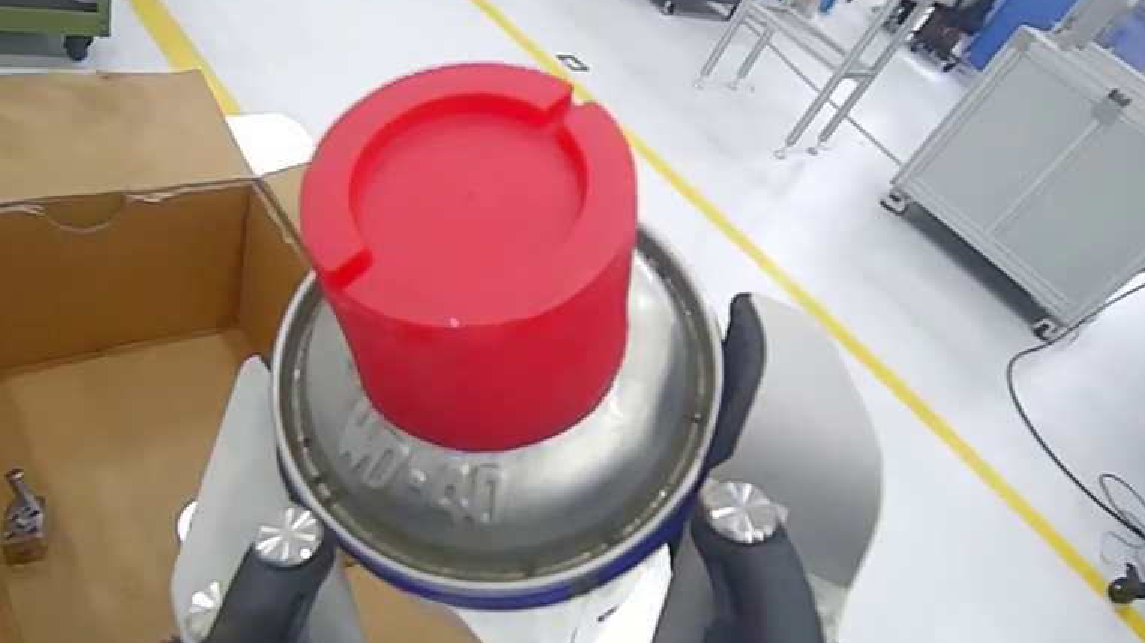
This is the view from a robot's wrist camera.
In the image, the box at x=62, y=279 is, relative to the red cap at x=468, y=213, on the left.
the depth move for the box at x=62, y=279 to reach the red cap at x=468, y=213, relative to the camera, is closer
